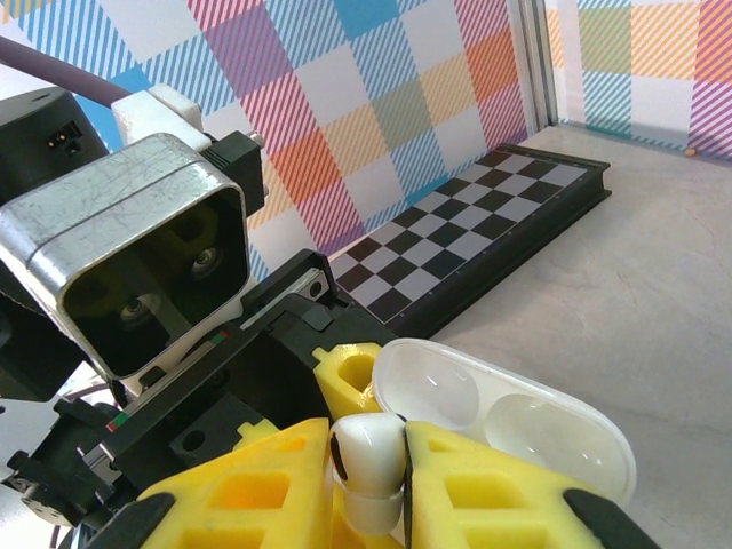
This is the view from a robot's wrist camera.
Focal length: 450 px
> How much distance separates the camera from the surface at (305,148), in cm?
About 67.2 cm.
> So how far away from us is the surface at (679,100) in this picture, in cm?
About 57.0 cm.
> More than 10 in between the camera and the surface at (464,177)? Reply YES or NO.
YES.
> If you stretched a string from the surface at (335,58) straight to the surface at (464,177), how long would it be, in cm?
About 24.8 cm.
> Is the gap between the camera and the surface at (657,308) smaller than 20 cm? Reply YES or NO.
NO.
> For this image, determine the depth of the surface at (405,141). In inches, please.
About 28.8 in.
